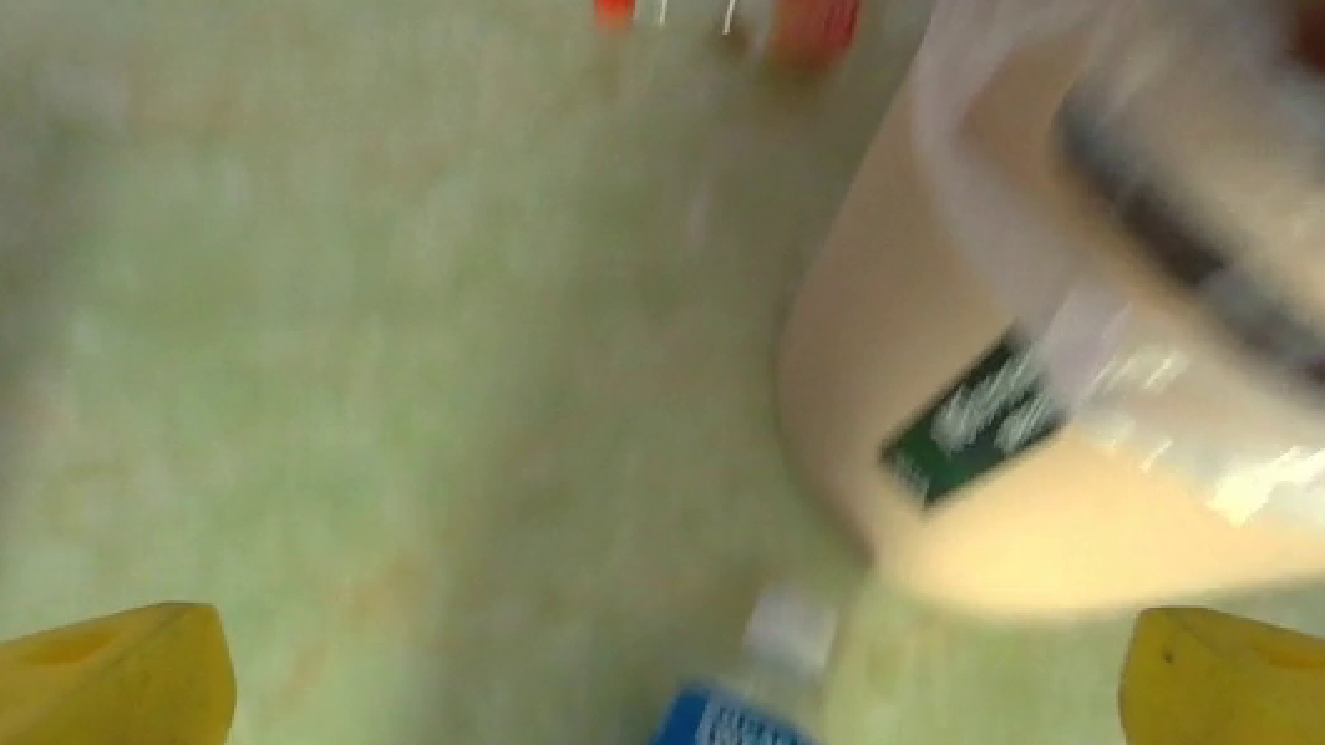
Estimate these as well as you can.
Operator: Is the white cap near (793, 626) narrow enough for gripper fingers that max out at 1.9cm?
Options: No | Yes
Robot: No
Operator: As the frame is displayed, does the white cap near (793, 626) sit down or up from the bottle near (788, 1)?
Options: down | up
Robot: down
